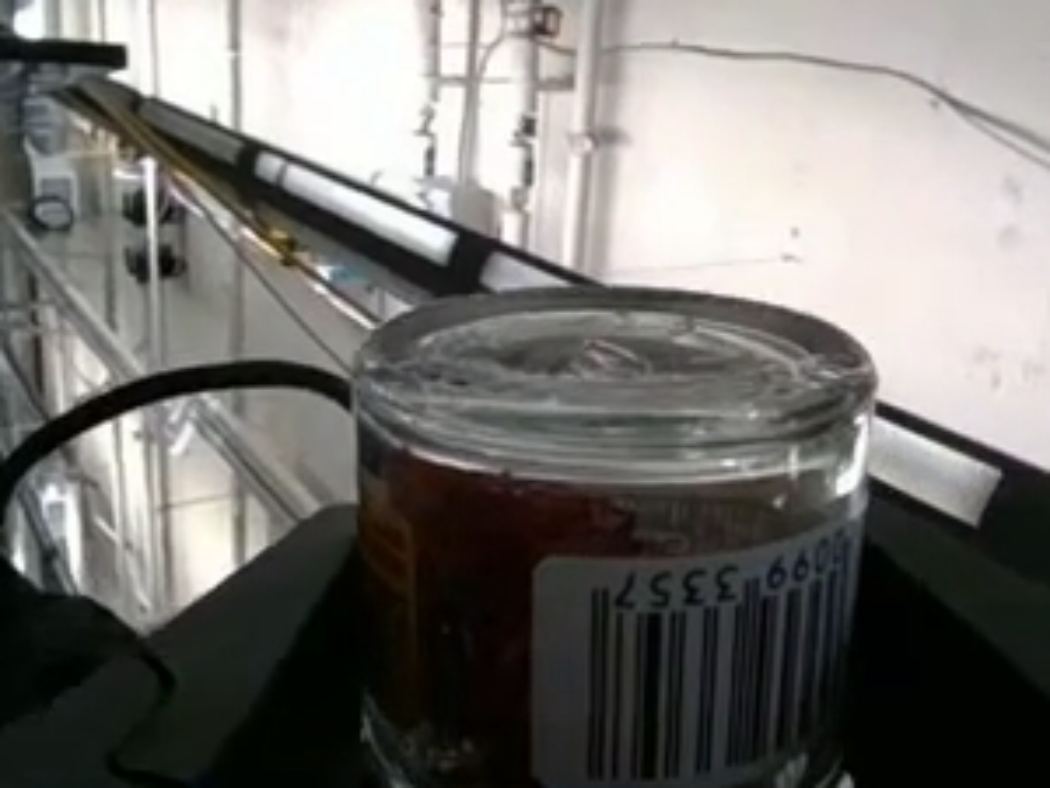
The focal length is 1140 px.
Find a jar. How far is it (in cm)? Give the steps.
Pixel: (607, 429)
Edge pixels: (372, 625), (848, 625)
Size in pixels = 848 - 372 = 476 px
Real size ~ 3.5 cm
Depth = focal length * real size / size in pixels = 1140 * 3.5 / 476 = 8.4 cm
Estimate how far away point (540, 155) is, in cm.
261.8
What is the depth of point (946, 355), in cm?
188.3
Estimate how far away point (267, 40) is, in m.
3.48
